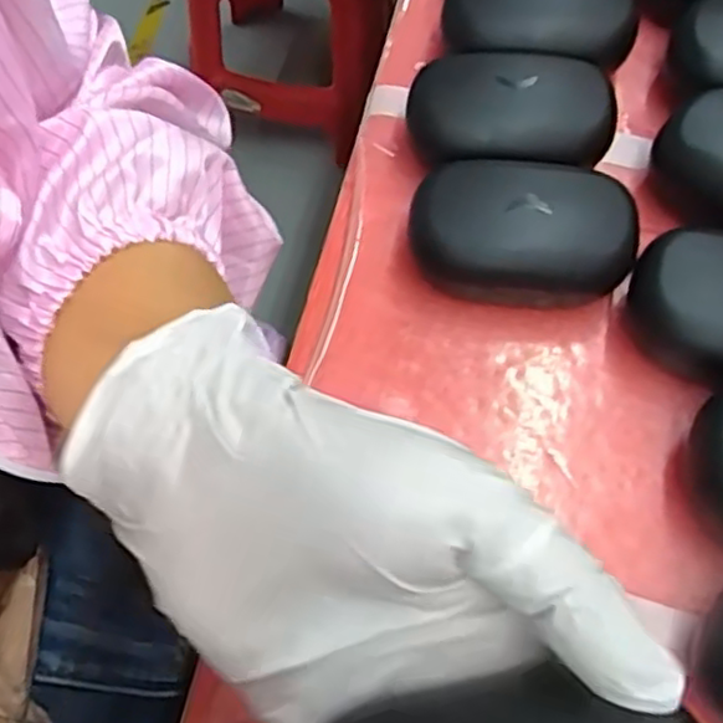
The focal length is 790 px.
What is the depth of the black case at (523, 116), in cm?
34.3
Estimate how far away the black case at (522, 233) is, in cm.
31.5
